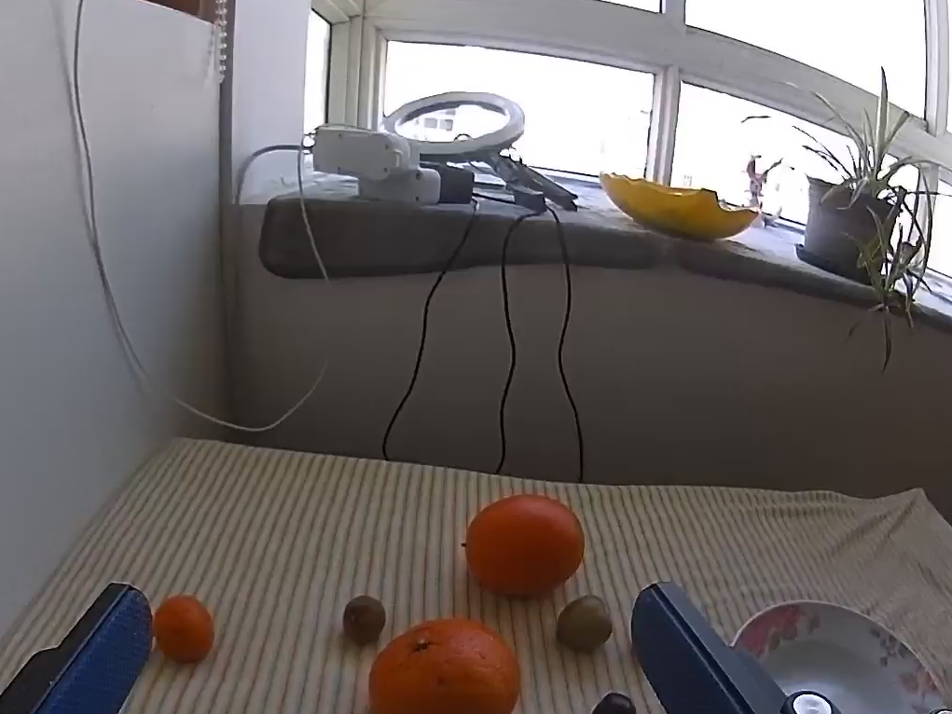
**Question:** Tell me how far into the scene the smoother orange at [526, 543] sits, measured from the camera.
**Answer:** About 327 mm.

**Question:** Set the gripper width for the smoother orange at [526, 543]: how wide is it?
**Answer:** About 74 mm.

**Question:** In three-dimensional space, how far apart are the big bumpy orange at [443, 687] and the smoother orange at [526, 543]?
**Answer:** About 118 mm.

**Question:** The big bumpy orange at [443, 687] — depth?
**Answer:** About 234 mm.

